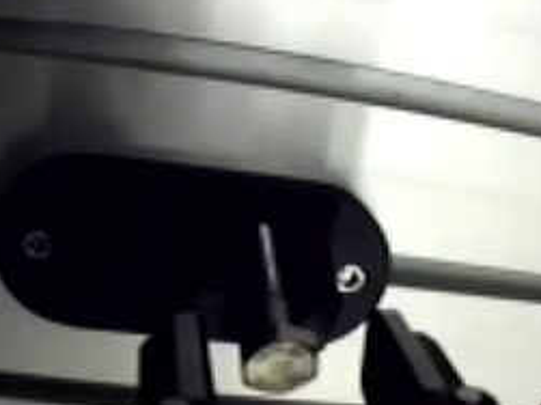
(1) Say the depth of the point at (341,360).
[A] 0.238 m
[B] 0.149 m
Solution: [A]
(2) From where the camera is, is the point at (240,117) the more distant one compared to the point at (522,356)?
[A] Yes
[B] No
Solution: [B]
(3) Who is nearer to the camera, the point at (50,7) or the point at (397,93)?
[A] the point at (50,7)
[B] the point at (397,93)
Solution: [A]
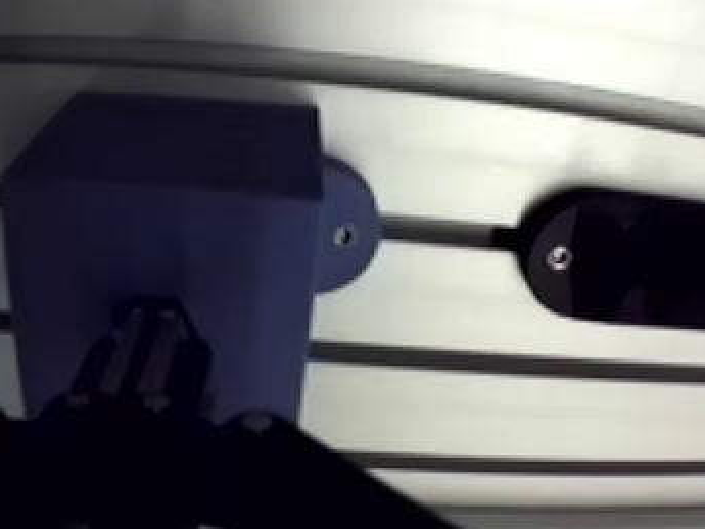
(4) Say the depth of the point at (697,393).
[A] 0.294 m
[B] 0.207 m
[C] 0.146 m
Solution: [A]
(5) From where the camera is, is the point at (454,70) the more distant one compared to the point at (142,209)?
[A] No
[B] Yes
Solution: [B]
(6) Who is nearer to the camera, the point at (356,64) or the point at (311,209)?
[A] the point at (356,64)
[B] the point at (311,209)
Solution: [B]
